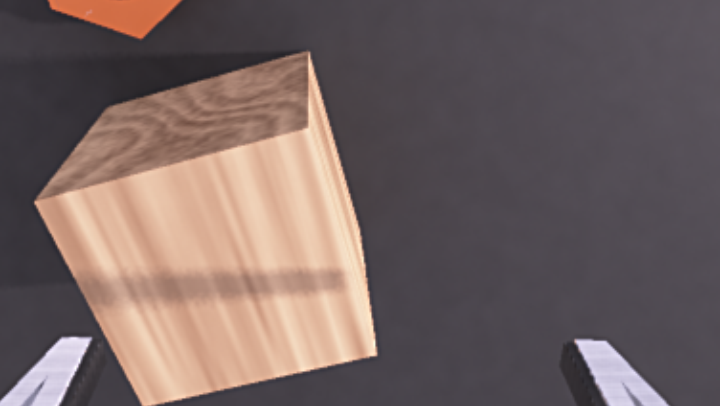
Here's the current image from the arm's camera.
### Is the cube near <215, 234> less than 8 in away from where the picture was taken?
yep

### Is the spot at <414, 180> less than 3.9 in away from where the picture was taken?
nope

### Is the spot at <69, 305> less than 20 in away from where the picture was taken?
yep

### Is the spot at <514, 234> less than 3 in away from where the picture was taken?
nope

### Is the spot at <529, 75> less than 10 in away from where the picture was taken?
yep

